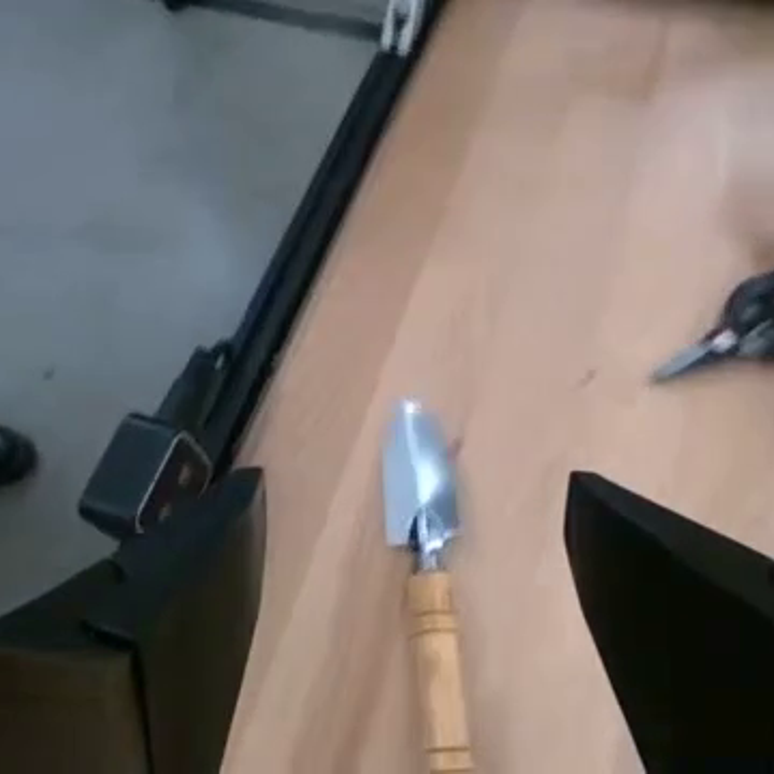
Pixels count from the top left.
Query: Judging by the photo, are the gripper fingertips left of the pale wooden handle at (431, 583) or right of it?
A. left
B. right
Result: A
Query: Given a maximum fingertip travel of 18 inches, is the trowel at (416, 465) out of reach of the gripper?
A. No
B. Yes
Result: A
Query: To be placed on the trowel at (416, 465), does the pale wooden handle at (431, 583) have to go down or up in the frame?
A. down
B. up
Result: B
